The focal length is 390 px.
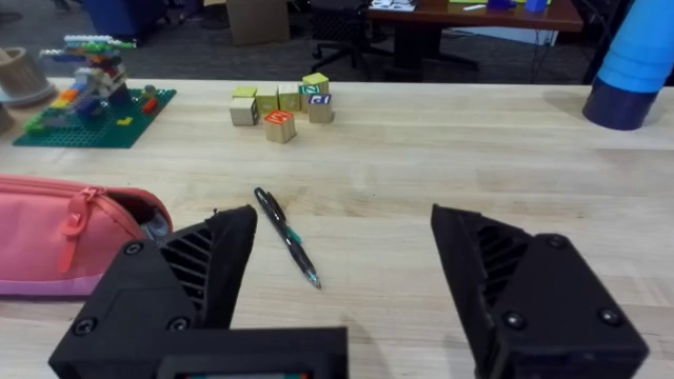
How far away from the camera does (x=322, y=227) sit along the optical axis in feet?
1.277

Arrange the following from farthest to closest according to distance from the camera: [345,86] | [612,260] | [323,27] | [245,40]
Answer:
[245,40] → [323,27] → [345,86] → [612,260]

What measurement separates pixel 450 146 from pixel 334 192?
16.9 centimetres

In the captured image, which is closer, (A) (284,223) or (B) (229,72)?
(A) (284,223)

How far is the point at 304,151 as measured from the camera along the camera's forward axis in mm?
492

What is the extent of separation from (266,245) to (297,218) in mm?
45

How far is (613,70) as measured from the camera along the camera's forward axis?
492 mm

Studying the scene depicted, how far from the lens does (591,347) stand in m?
0.095

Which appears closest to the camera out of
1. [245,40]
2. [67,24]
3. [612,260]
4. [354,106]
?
[612,260]

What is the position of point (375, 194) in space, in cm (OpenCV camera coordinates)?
(3.7, 1.1, 42.6)

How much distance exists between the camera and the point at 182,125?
0.542 m

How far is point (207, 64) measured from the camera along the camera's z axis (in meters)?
2.859

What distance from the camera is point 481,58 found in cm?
268.0

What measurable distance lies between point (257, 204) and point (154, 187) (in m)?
0.126

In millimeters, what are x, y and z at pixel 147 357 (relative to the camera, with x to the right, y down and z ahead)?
(-47, 43, 94)

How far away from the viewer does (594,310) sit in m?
0.106

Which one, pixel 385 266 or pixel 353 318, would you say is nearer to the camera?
pixel 353 318

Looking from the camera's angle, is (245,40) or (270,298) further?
(245,40)

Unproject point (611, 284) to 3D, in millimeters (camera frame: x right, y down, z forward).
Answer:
(232, 87, 331)

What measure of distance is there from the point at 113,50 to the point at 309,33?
3.015 meters

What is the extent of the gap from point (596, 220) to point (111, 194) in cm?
45.2

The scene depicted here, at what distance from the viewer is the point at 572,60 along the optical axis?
2633 mm

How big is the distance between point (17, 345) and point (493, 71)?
2683 millimetres
